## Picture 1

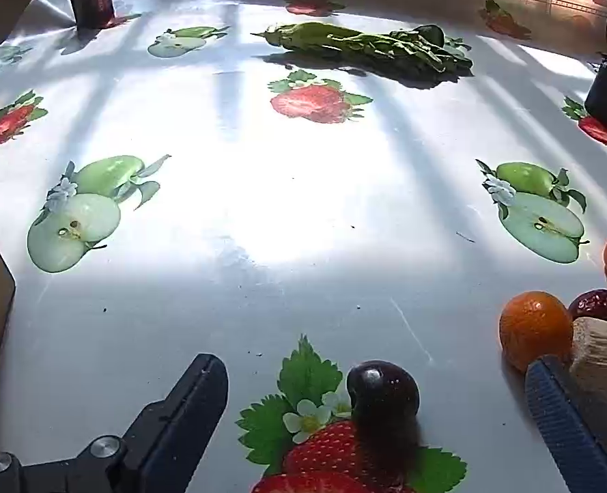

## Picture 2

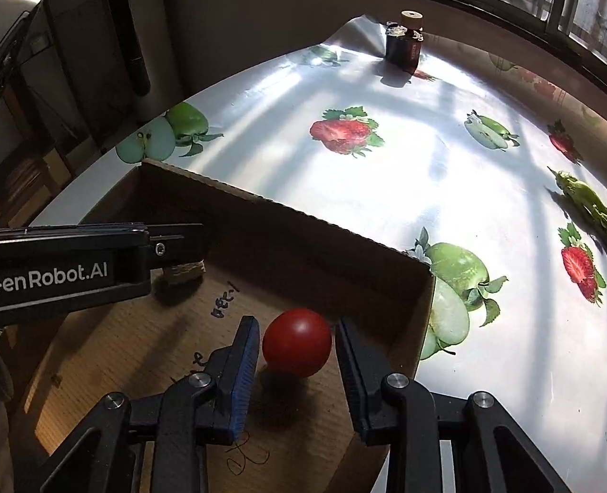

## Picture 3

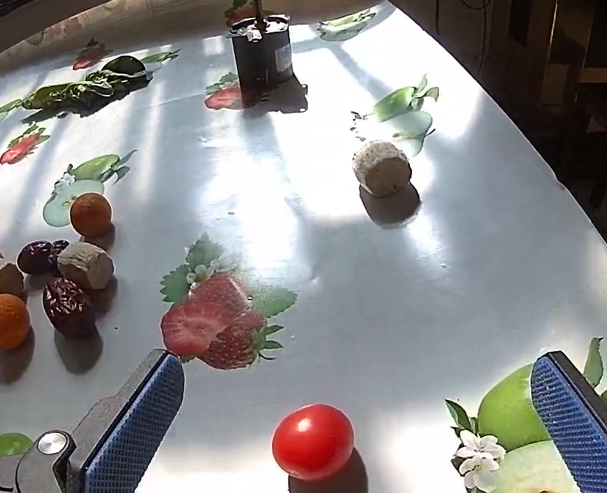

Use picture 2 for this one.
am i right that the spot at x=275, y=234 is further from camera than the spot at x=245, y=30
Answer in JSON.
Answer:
{"value": false}
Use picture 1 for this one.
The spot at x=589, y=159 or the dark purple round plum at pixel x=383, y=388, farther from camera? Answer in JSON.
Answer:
{"value": "spot at x=589, y=159"}
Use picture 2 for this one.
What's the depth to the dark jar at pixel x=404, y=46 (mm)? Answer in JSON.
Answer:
{"value_mm": 351}
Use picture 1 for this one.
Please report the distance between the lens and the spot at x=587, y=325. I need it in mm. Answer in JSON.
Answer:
{"value_mm": 135}
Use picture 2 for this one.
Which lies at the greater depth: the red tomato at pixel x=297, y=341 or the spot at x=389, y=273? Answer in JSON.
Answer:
{"value": "spot at x=389, y=273"}
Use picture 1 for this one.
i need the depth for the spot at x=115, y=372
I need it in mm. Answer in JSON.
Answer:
{"value_mm": 153}
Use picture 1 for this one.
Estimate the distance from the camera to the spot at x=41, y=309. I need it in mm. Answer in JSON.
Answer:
{"value_mm": 171}
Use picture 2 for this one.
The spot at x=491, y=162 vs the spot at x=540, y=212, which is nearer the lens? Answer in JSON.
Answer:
{"value": "spot at x=540, y=212"}
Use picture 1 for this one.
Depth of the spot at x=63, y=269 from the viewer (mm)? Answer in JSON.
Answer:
{"value_mm": 187}
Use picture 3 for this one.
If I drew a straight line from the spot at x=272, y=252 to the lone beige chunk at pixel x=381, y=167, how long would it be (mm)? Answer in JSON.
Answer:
{"value_mm": 82}
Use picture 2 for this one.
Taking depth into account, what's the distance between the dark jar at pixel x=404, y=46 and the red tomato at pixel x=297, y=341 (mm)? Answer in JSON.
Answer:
{"value_mm": 446}
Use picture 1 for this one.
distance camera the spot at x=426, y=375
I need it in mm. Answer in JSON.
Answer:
{"value_mm": 154}
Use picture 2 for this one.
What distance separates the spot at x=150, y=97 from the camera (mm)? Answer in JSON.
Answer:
{"value_mm": 1425}
